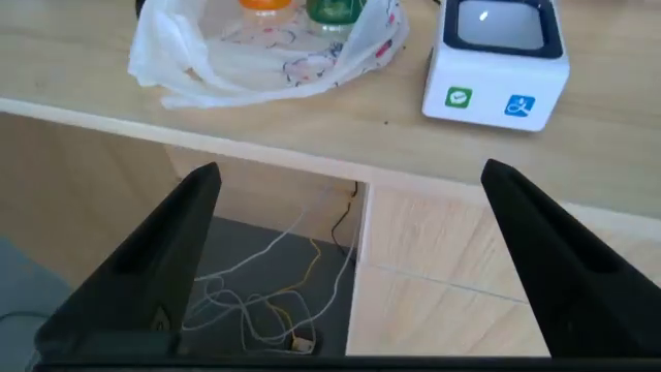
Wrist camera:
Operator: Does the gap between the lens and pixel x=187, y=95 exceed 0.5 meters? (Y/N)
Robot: N
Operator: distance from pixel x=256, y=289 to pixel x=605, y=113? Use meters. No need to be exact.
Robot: 1.10
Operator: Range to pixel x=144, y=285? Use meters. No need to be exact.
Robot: 0.07
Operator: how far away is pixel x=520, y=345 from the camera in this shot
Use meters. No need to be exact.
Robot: 0.49
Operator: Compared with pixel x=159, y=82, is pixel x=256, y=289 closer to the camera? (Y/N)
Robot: N
